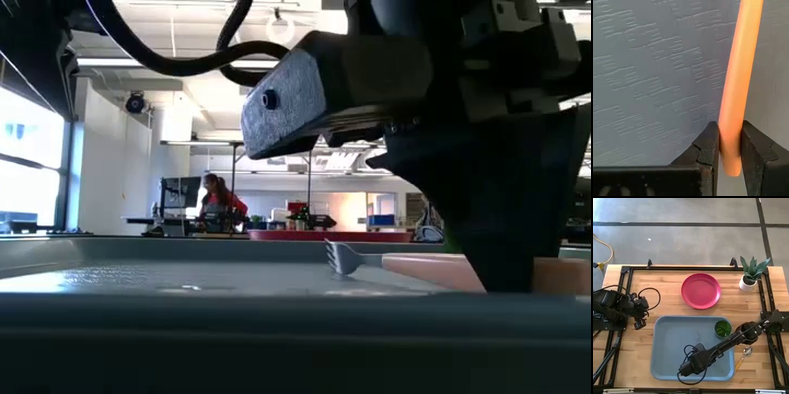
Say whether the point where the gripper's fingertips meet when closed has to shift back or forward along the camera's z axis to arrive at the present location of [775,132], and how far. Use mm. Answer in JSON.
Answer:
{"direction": "forward", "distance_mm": 22}

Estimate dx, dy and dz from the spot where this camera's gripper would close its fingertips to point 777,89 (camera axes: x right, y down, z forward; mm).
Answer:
(36, -25, 7)

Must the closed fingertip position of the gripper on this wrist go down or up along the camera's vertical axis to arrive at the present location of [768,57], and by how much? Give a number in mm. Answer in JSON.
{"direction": "up", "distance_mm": 44}

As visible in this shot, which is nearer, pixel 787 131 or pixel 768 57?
pixel 768 57

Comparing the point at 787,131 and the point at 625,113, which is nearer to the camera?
the point at 625,113

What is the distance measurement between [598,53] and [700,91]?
0.054 meters

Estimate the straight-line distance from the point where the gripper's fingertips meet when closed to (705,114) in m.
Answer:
0.016

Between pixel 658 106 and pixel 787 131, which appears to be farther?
pixel 787 131

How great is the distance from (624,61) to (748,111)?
0.081 metres

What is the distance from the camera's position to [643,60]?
0.303ft

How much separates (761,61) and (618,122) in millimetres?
90

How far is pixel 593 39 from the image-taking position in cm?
8.5

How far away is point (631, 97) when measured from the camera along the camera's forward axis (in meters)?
0.098

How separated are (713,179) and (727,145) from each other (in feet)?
0.085

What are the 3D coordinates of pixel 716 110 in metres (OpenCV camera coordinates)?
(0.017, 0.008, 0.111)

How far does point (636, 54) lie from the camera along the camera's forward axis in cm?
9.1

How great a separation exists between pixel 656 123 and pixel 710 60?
0.048 metres

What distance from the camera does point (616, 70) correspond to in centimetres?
9.2

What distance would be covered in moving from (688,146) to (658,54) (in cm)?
6.1

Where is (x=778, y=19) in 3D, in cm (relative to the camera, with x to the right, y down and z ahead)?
(5.1, -4.6, 9.7)

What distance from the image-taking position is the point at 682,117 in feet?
0.356

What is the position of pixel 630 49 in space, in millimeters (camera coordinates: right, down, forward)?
(-29, -24, 89)

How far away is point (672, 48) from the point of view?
9.3cm

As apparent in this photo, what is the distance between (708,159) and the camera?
61mm

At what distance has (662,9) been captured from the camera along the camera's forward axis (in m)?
0.085
